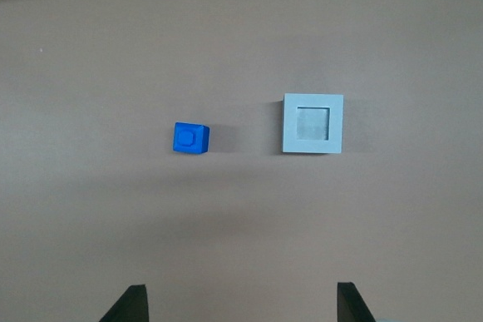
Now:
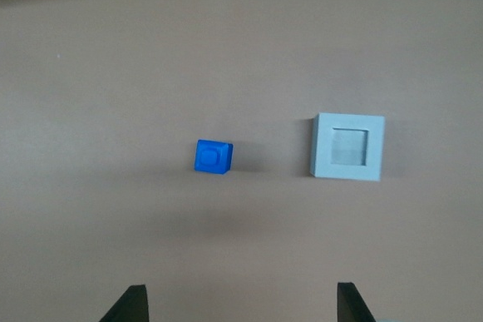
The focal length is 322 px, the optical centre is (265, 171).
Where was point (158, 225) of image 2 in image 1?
[143, 205]
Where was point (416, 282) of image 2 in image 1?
[382, 247]
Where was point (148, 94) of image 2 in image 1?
[128, 83]
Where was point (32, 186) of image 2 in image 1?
[22, 174]
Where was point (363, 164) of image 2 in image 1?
[326, 139]
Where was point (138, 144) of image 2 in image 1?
[120, 130]
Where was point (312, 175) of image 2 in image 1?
[281, 152]
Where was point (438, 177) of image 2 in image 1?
[397, 150]
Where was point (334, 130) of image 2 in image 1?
[299, 108]
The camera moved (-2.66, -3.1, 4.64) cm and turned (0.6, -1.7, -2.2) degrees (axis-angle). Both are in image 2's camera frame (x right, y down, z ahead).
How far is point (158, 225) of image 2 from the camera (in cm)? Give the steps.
In image 1: (143, 205)
Lens distortion: small
Without the rotation = (143, 205) rotated by (-0.6, 1.7, 2.2) degrees = (152, 204)
Parallax in y = 204 − 225 = -21 px
Pixels from centre = 204 − 171 = 33 px
Depth = (focal length × move down − pixels from centre × move ahead) / parallax = (322 × (-3.1) − 33 × 4.64) / (-21) = (-998.2 − 153.12) / (-21) = -1151.32 / (-21) = 54.8 cm
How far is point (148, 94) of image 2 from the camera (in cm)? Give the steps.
In image 1: (128, 83)
Lens distortion: small
Without the rotation = (128, 83) rotated by (-0.6, 1.7, 2.2) degrees = (143, 83)
Parallax in y = 83 − 94 = -11 px
Pixels from centre = 83 − 171 = -88 px
Depth = (focal length × move down − pixels from centre × move ahead) / parallax = (322 × (-3.1) − (-88) × 4.64) / (-11) = (-998.2 − (-408.32)) / (-11) = -589.88 / (-11) = 53.6 cm
